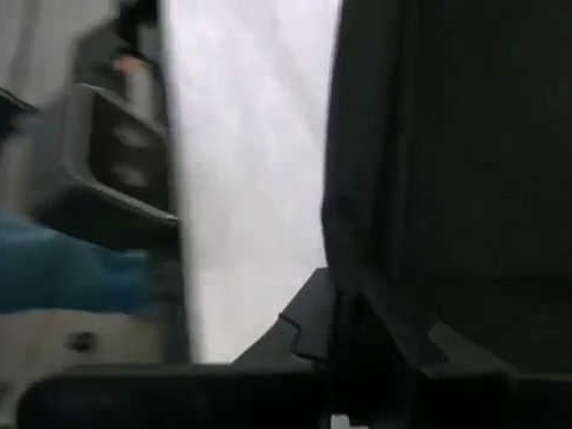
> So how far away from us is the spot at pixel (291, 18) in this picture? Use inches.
It's 6.5 inches away.
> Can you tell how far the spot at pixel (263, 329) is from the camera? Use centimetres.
Roughly 12.0 centimetres.
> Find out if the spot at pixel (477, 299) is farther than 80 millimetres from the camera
Yes
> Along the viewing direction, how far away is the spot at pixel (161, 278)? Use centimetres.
Looks like 15.1 centimetres.
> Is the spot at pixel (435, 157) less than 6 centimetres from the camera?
No
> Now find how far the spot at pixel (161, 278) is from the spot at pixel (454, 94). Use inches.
The distance is about 5.1 inches.
